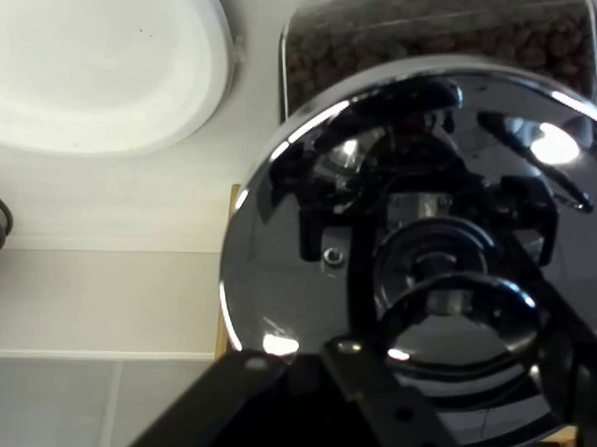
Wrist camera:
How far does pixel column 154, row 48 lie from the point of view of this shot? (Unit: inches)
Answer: 14.0 in
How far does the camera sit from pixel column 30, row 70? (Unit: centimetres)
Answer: 38.0 cm
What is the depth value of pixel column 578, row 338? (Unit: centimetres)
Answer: 12.7 cm
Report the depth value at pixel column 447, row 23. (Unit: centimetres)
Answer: 24.9 cm
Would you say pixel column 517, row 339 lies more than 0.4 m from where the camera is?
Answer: no
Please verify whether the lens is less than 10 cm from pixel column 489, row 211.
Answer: no
